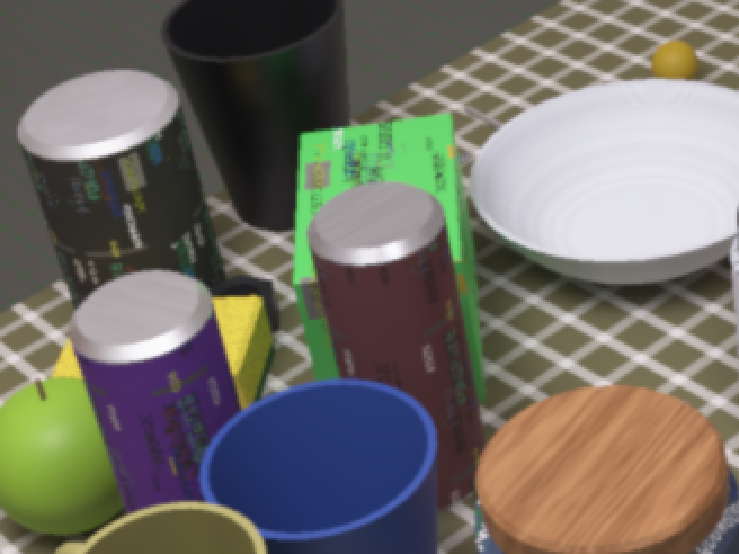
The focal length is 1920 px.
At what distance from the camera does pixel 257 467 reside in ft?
2.362

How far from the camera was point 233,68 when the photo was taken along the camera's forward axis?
2.974ft

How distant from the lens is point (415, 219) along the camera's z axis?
72.0 cm

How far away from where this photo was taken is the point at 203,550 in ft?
2.191

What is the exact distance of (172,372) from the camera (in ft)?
2.268

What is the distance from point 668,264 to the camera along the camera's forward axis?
0.841 m

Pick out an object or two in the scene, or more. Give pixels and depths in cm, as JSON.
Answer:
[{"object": "bowl", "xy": [629, 176], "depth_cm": 95.2}, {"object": "can", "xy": [118, 181], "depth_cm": 86.3}]

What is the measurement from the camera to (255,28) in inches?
38.79
